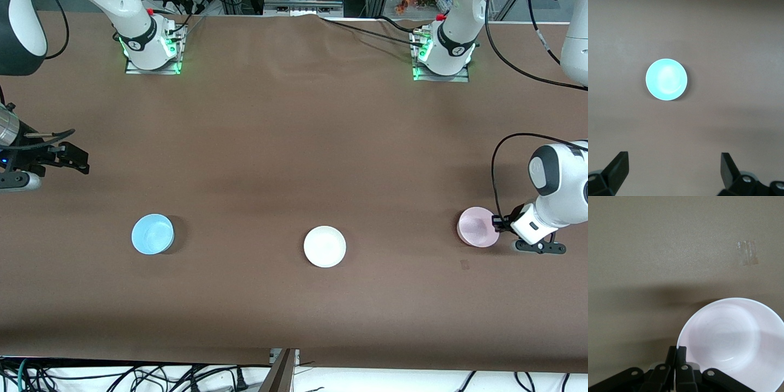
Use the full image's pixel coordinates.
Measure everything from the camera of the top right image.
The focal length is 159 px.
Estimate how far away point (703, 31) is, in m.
0.470
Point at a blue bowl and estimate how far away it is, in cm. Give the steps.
Location: (666, 79)
Edge pixels: (645, 79), (687, 79)
Apparent size = 687 − 645 = 42 px
Real size ≈ 12.1 cm
Depth = focal length × real size ÷ apparent size = 159 × 12.1 ÷ 42 = 45.8 cm
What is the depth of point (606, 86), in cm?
50.1
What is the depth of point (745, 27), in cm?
46.5
